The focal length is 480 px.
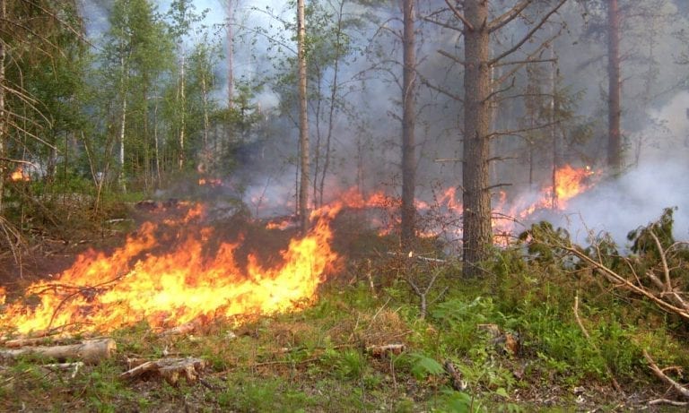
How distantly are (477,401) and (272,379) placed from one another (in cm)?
176

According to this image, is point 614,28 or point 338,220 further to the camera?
point 614,28

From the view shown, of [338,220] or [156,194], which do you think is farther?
[156,194]

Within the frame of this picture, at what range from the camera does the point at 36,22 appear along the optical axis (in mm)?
7383

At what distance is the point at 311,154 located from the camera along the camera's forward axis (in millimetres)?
24094

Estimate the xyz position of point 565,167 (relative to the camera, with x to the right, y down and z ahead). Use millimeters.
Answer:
(9084, -1621, 19703)

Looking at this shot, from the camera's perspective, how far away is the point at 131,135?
23281 millimetres

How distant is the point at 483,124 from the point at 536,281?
2781 millimetres

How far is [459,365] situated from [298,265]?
4293mm

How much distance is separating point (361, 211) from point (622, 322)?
9634mm

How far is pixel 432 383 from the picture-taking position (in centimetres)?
434

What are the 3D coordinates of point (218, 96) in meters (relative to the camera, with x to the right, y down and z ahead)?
(-8.76, -7.67, 33.34)

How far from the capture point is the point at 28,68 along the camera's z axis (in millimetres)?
11242

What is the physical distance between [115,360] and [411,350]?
114 inches

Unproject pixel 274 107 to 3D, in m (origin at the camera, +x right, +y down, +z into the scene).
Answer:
(-3.30, -4.68, 22.77)

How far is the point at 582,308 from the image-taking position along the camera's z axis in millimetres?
5652

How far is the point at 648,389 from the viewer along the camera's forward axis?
442 cm

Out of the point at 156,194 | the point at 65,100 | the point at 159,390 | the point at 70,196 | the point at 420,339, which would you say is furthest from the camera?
the point at 156,194

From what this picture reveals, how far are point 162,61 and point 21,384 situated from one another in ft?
72.3

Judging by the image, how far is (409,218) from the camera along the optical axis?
11.2 metres

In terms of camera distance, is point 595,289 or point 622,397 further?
point 595,289

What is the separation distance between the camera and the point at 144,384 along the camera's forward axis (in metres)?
4.22

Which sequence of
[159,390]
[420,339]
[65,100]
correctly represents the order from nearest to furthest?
[159,390]
[420,339]
[65,100]
